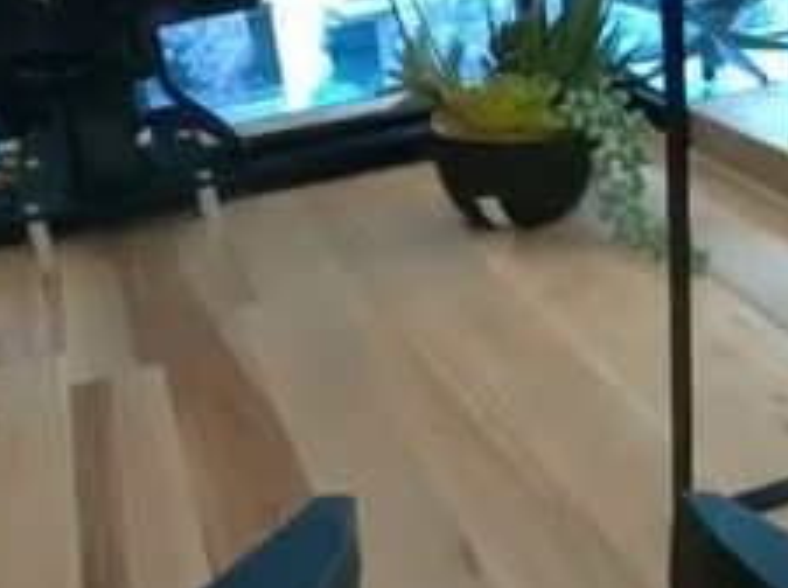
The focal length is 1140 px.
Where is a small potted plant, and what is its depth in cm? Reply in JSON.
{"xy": [537, 127], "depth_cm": 61.8}
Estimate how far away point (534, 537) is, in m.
0.399
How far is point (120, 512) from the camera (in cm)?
43.8
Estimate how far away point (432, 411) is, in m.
0.482
